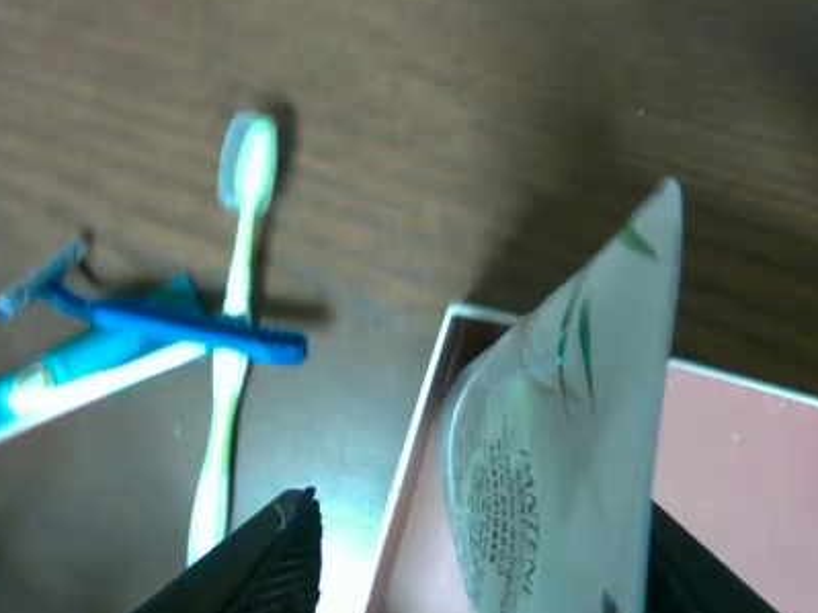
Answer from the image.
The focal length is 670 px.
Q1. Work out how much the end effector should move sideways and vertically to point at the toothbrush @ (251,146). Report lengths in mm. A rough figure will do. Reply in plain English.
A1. 82 millimeters to the left and 20 millimeters up in the tool frame.

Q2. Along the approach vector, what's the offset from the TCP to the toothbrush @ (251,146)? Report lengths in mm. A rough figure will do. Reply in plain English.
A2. 185 millimeters ahead.

